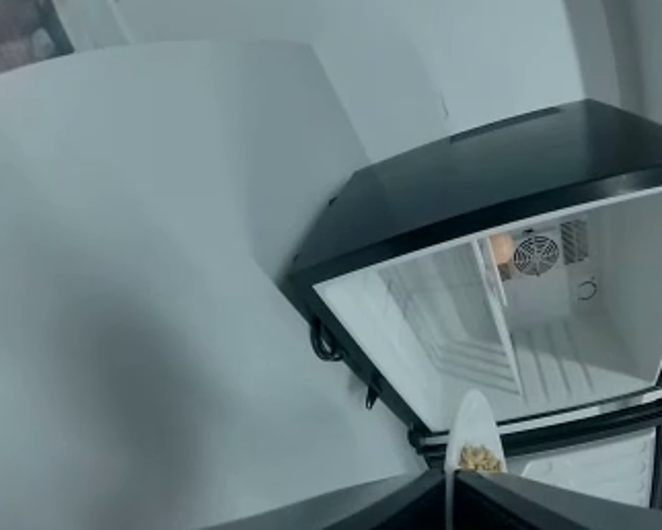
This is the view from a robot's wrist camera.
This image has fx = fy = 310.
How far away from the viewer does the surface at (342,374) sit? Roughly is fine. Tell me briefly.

Along the camera's viewing axis, the surface at (342,374) is 0.44 meters out.

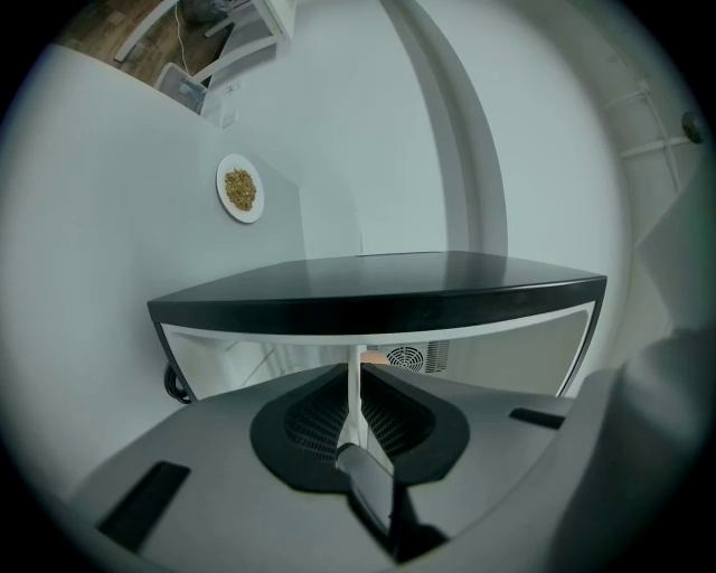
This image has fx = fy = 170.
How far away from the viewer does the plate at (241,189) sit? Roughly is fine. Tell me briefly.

Along the camera's viewing axis, the plate at (241,189) is 0.29 meters out.

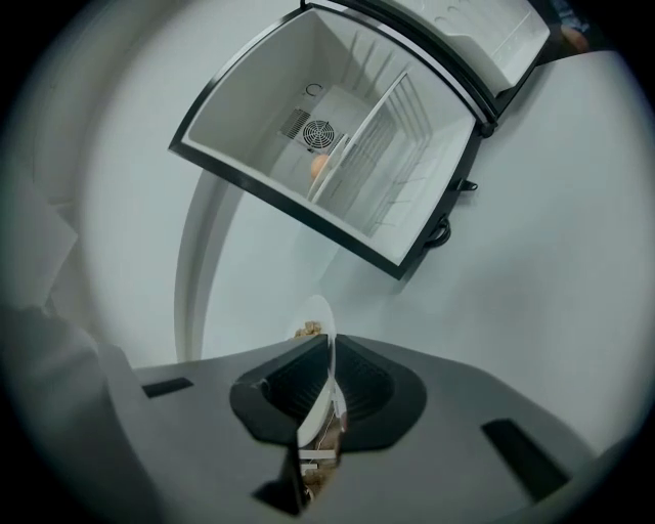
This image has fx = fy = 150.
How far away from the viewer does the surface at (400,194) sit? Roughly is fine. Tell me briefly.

Along the camera's viewing axis, the surface at (400,194) is 0.34 meters out.

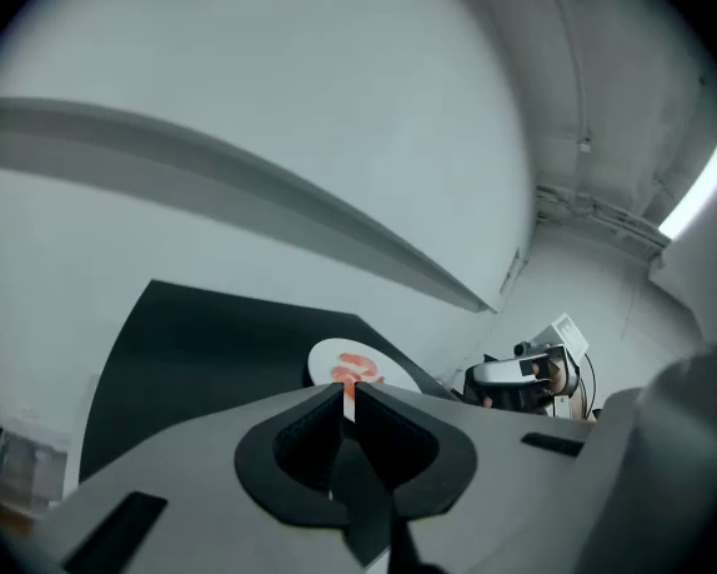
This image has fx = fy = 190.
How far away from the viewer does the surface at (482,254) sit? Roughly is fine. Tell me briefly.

Along the camera's viewing axis, the surface at (482,254) is 0.97 meters out.

